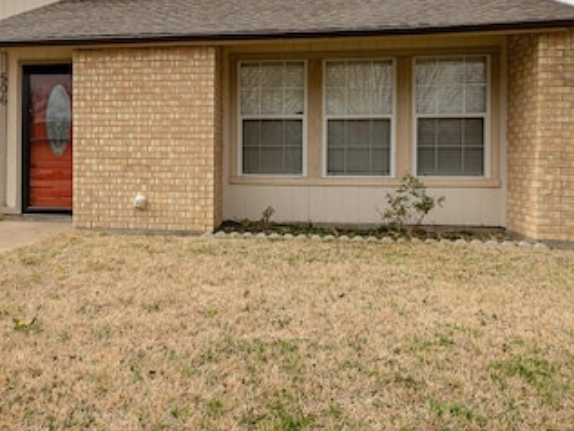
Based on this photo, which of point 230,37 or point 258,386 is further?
point 230,37

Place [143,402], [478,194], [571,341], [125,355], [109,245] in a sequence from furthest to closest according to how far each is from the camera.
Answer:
[478,194] > [109,245] > [571,341] > [125,355] > [143,402]

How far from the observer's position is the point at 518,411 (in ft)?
10.1

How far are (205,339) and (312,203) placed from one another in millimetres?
4948

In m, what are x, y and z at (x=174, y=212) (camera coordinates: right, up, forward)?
(-1.50, 0.04, 7.53)

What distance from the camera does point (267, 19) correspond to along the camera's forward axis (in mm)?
7689

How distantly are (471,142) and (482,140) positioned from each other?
14 centimetres

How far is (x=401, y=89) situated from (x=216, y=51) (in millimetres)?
2700

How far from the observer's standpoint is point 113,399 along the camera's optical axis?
2849mm

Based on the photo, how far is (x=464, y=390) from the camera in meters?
3.26

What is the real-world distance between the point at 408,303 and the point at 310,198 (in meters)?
3.87

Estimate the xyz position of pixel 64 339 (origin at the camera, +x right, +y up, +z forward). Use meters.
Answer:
(-1.43, -0.79, 3.60)

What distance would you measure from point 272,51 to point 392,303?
187 inches

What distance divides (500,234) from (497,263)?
194cm

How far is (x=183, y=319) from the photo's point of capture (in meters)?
4.11

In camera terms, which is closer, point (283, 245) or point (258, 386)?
point (258, 386)

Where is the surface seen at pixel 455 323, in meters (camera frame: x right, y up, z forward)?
(1.14, -0.74, 4.36)

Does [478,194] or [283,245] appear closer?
[283,245]

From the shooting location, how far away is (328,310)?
449 centimetres

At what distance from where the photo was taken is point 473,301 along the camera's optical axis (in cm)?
494

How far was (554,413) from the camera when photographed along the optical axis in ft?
10.1

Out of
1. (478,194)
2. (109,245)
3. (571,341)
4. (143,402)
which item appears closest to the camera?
(143,402)

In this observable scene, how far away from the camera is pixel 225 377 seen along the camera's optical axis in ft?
10.5
